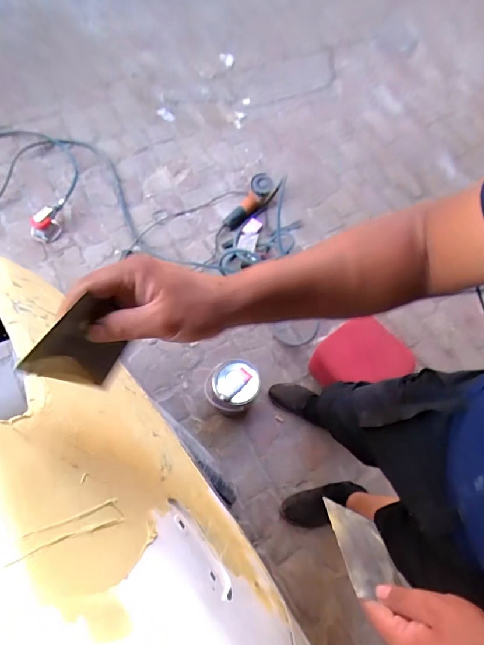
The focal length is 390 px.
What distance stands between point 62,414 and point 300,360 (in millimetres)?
1076

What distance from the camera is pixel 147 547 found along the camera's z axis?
0.35 m

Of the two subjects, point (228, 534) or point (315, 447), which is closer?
point (228, 534)

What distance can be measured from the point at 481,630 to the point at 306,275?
35.1 centimetres

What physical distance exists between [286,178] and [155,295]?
5.041ft

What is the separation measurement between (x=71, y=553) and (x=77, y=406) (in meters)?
0.17

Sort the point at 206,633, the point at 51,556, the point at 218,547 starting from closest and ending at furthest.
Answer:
the point at 51,556
the point at 206,633
the point at 218,547

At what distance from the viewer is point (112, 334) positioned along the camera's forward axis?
32.5 centimetres

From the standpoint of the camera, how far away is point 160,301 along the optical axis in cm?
32.0

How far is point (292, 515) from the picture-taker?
123.7 cm

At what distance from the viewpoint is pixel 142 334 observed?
32.3cm

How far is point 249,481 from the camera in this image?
4.189 ft

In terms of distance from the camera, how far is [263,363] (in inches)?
54.08

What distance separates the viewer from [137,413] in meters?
0.57

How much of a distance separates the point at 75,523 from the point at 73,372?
122 millimetres

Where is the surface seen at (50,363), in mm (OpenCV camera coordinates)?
(-151, 32, 307)

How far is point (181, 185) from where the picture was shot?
1.77 metres

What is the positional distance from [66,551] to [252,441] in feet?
3.55

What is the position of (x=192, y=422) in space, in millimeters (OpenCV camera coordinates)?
(-170, 342, 1329)

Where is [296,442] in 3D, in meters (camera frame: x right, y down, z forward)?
(0.188, 0.414, 1.344)

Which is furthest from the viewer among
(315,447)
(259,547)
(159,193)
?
(159,193)

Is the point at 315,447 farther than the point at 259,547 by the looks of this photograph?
Yes

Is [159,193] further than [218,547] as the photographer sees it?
Yes
